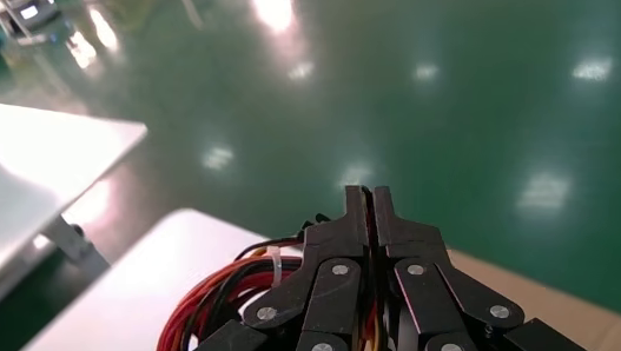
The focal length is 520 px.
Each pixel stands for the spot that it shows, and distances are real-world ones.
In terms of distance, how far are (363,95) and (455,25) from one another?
714 mm

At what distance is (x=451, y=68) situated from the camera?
2365 millimetres

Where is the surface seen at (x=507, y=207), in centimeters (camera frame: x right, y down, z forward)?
(63.6, 10.5, 163.0)

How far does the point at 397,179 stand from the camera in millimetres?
1904

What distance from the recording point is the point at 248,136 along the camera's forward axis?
8.066 ft

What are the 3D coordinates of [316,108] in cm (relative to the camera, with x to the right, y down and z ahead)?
(3.0, -31.4, 246.0)

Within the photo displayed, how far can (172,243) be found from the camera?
2.992 ft

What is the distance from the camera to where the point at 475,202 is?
1696mm

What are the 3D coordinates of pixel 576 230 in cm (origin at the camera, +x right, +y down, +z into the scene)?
(79.0, 16.2, 148.1)

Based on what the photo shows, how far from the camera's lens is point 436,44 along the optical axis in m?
2.595

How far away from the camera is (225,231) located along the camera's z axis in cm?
88.8

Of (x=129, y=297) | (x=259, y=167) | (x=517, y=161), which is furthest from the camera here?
(x=259, y=167)

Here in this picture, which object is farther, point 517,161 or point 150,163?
point 150,163

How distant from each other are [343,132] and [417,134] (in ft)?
1.106

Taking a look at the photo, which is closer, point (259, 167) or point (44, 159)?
point (44, 159)

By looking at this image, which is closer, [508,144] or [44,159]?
[44,159]

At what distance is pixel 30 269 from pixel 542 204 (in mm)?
1974

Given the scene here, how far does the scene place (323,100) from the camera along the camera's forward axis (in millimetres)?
2503

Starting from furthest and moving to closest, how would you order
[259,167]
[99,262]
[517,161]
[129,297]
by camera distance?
1. [259,167]
2. [517,161]
3. [99,262]
4. [129,297]

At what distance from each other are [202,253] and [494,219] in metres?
1.074

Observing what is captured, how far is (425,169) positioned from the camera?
1.899 metres

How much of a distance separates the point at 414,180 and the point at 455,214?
240 millimetres

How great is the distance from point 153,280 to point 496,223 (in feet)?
3.717
